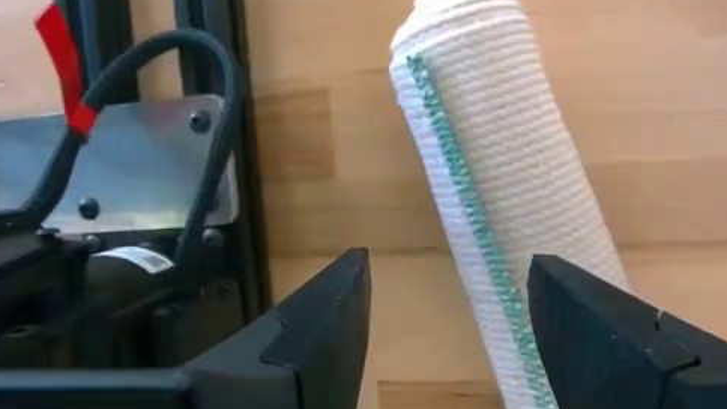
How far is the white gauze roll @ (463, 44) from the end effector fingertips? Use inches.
2.8
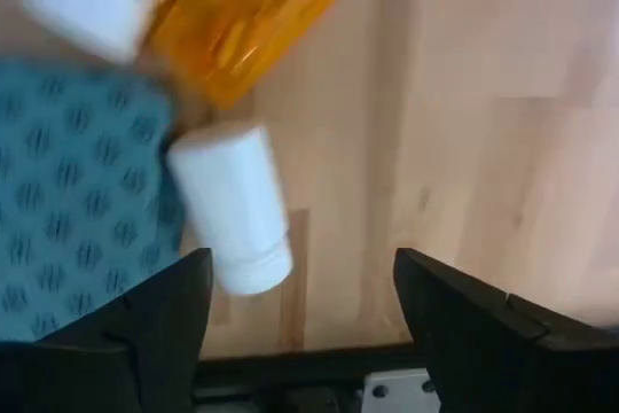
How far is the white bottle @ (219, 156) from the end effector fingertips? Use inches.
2.2
